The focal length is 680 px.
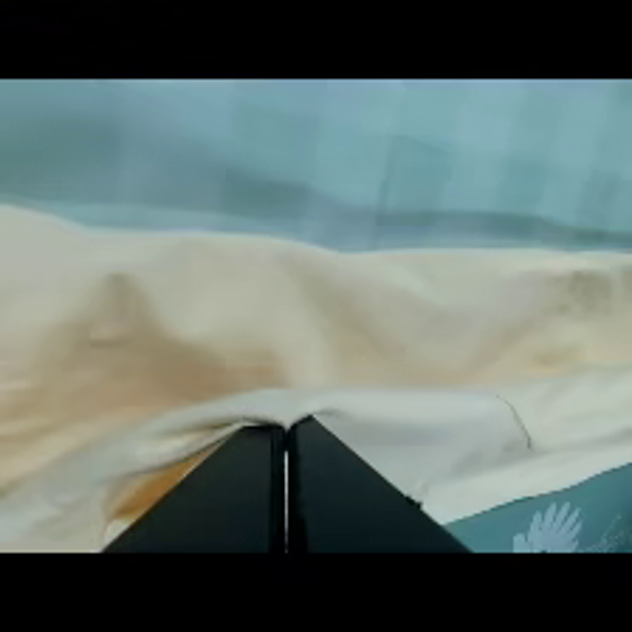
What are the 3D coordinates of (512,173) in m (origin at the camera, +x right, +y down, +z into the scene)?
(0.109, -0.077, 0.341)

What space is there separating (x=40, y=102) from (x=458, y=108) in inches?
7.22

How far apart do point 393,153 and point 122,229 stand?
0.124 metres

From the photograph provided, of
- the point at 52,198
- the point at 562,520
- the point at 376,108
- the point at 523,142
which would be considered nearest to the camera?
the point at 52,198

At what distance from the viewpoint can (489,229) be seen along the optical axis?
0.344 meters

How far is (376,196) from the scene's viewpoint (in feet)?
0.950

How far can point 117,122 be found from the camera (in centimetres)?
21.3

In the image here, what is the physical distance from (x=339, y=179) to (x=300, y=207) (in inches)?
0.85

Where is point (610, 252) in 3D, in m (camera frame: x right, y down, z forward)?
(0.199, -0.047, 0.425)

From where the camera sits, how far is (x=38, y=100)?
0.197 m

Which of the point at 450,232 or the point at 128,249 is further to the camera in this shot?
the point at 450,232

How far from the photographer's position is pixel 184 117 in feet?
0.741

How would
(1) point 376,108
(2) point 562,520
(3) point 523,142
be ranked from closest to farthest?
(1) point 376,108 → (3) point 523,142 → (2) point 562,520

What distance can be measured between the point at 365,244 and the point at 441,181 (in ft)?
0.166

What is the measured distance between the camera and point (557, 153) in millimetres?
359

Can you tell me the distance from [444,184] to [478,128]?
0.103ft

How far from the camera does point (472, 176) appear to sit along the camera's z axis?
0.323 meters

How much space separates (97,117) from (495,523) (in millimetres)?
358

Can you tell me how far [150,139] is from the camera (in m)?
0.221

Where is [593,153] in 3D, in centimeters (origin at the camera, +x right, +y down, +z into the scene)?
(16.8, -9.7, 37.9)

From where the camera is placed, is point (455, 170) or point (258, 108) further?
point (455, 170)

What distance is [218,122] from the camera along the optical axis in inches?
9.21

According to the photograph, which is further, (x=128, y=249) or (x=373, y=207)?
(x=373, y=207)
